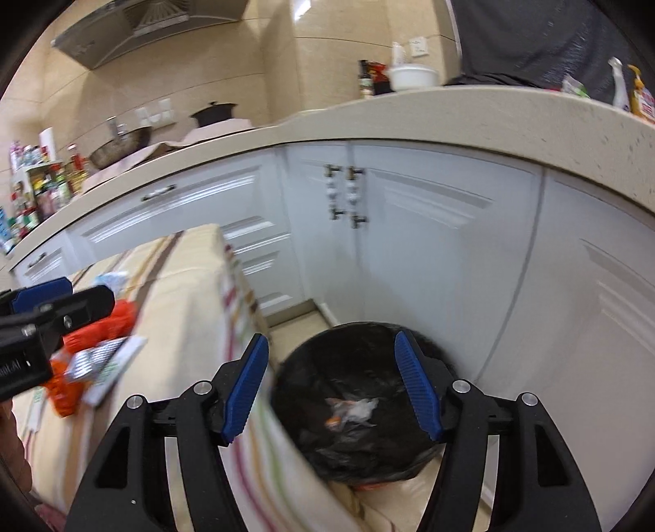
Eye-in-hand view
> Tell me the distance from the viewpoint to the beige counter @ column 450, row 119.
18.3 centimetres
> What depth would a depth sensor at the camera report for the point at column 485, row 305?
26.1 centimetres
> Depth reading at the crumpled wrapper @ column 352, row 409?
37.3 centimetres
> In this picture, how far from the camera is the point at column 233, row 350?
24.6 centimetres
